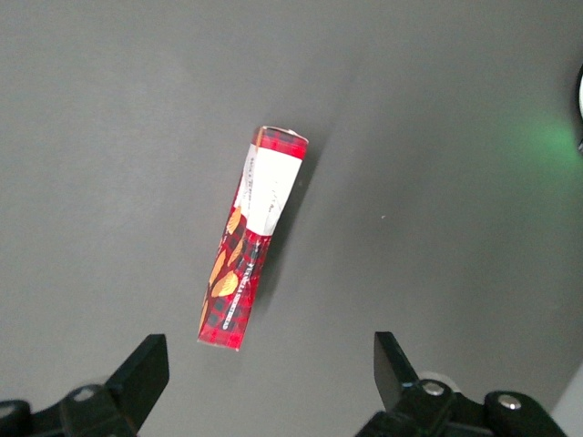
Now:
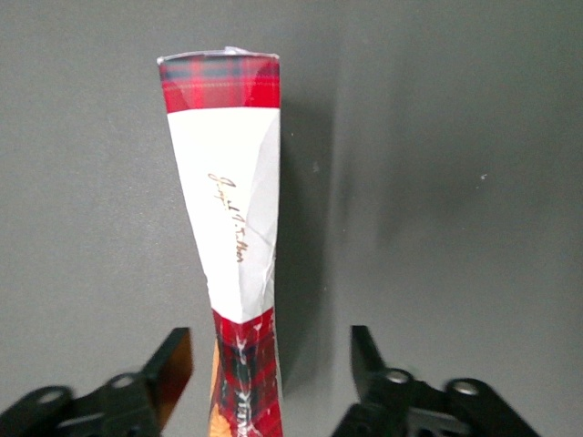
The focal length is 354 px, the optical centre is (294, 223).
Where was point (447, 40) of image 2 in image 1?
[385, 141]
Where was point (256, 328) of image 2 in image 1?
[264, 240]
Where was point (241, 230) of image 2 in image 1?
[274, 200]
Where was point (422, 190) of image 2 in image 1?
[351, 212]
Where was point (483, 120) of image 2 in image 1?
[391, 187]
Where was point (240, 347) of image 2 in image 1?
[257, 244]
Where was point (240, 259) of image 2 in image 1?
[269, 211]
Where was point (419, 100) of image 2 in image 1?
[363, 166]
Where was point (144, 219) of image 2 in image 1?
[200, 179]
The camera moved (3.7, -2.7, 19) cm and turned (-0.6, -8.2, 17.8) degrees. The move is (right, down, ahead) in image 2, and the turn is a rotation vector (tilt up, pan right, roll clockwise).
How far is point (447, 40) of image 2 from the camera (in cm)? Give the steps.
In image 1: (385, 141)
Lens distortion: small
With the camera's turn undone = (385, 141) rotated by (0.6, 8.2, -17.8) degrees = (409, 100)
Disparity in y = 100 - 40 = 60 px
Pixels from centre = 100 - 223 = -123 px
Depth = (focal length × move down - pixels from centre × move ahead) / disparity = (354 × (-2.7) - (-123) × 19) / 60 = (-955.8 - (-2337)) / 60 = 1381.2 / 60 = 23.0 cm
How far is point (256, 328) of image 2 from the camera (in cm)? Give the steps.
In image 1: (264, 240)
Lens distortion: small
With the camera's turn undone = (264, 240) rotated by (0.6, 8.2, -17.8) degrees = (320, 237)
Disparity in y = 237 - 328 = -91 px
Pixels from centre = 237 - 223 = 14 px
Depth = (focal length × move down - pixels from centre × move ahead) / disparity = (354 × (-2.7) - 14 × 19) / (-91) = (-955.8 - 266) / (-91) = -1221.8 / (-91) = 13.4 cm
